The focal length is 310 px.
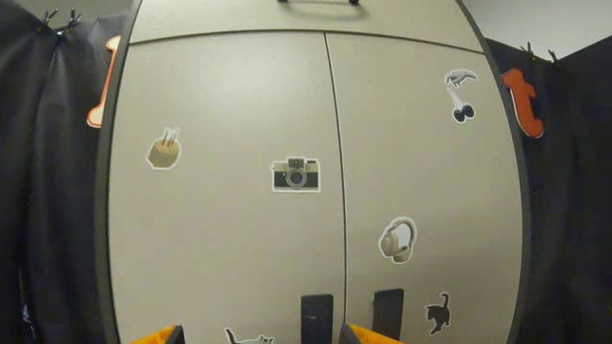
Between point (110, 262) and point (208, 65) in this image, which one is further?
point (208, 65)

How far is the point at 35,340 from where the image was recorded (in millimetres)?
387

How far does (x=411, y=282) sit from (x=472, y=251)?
8.9 cm

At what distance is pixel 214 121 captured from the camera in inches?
11.71

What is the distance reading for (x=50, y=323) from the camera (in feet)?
1.396

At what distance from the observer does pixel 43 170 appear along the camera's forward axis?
50.4cm

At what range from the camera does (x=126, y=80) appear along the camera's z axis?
29.7 cm

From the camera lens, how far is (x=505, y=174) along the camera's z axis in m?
0.333

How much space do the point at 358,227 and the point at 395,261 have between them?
5.7 cm

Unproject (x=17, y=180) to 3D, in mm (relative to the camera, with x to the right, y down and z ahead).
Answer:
(-612, 4, 435)

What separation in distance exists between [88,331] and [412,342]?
0.705m

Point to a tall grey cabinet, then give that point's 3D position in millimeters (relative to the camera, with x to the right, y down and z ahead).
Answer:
(310,229), at (5, 62, 286)

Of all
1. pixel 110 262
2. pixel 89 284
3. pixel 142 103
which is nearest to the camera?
pixel 110 262

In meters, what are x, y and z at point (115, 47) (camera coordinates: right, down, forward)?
(-0.467, -0.380, 0.609)

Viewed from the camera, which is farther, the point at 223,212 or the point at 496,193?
the point at 496,193

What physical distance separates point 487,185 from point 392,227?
5.69 inches

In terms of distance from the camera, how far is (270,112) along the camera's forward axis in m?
0.306

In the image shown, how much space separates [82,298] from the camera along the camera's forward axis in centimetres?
50.6
